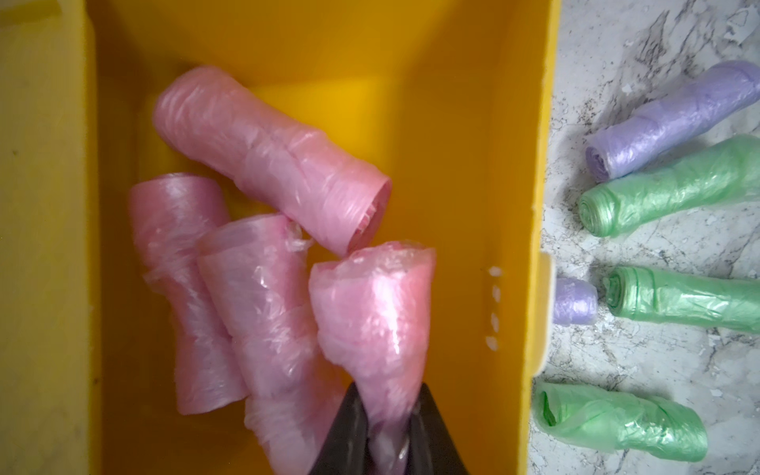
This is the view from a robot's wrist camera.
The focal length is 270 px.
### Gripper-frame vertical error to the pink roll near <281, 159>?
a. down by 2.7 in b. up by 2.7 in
b

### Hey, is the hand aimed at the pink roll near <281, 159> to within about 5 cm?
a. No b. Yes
a

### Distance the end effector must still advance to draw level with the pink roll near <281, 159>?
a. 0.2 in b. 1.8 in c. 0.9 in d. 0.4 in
b

